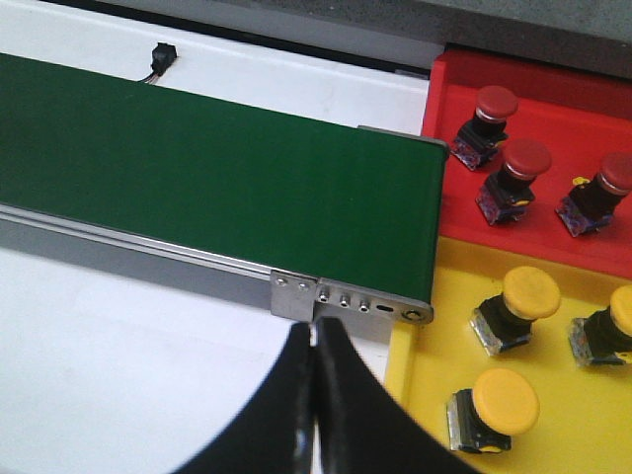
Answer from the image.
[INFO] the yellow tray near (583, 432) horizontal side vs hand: right
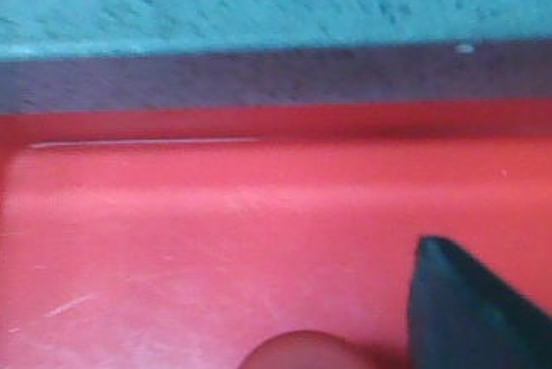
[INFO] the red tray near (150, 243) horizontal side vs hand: left
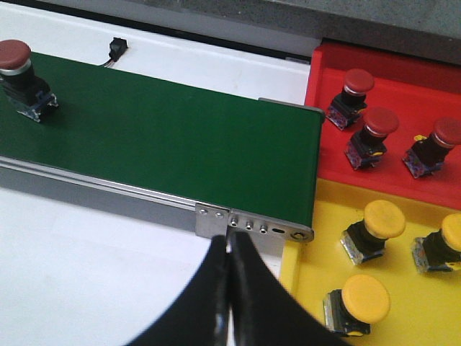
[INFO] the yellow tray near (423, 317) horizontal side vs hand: right
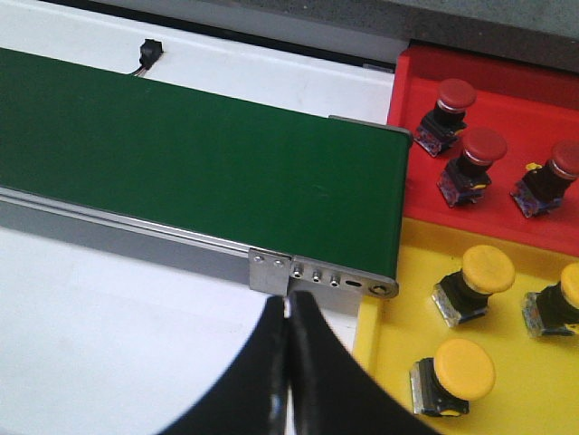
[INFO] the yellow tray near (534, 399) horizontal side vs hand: right
